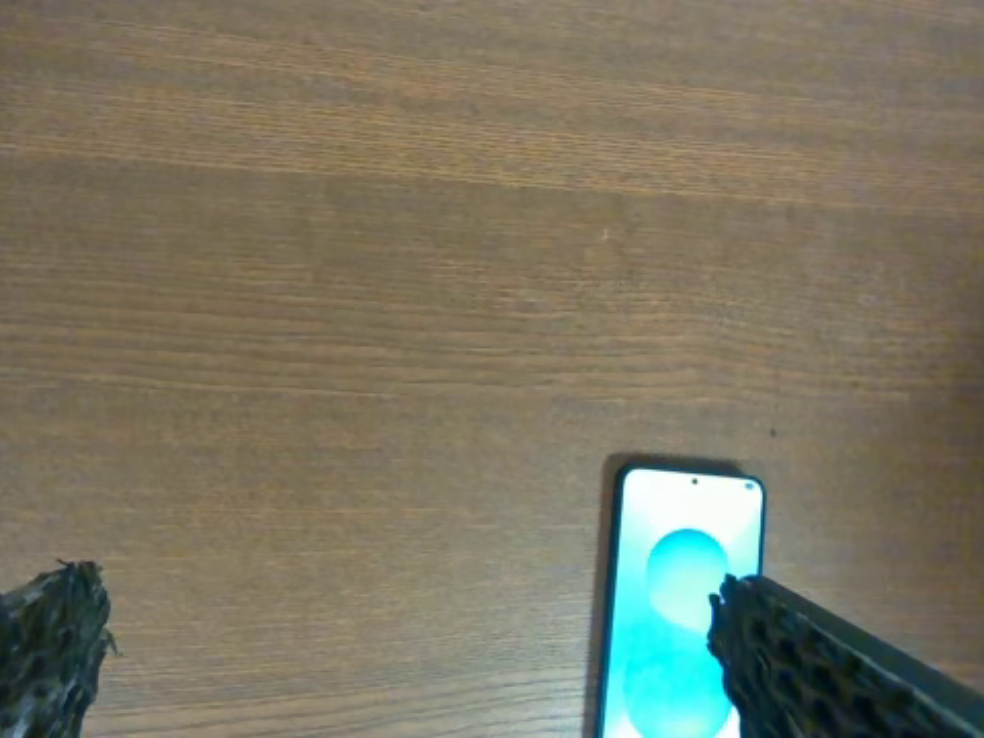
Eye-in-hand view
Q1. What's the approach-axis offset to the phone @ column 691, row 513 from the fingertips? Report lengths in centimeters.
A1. about 18.9 centimeters

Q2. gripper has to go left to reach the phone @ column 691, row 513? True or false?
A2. false

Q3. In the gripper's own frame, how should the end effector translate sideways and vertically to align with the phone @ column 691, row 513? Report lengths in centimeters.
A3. 13.2 centimeters to the right / 13.3 centimeters down

